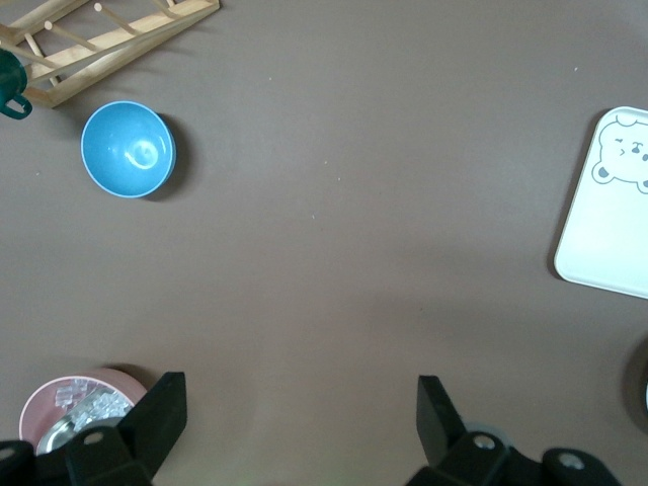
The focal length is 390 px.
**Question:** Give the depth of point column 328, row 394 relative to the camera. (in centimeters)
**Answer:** 65.6 cm

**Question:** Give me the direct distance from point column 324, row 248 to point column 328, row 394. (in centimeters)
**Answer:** 24.7 cm

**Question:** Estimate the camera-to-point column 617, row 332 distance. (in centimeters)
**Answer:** 62.7 cm

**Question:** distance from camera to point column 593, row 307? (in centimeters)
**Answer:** 62.1 cm

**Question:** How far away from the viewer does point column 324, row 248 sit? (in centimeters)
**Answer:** 62.1 cm

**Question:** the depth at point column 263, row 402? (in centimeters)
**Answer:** 66.3 cm

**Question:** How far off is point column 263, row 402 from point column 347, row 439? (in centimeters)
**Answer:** 15.7 cm

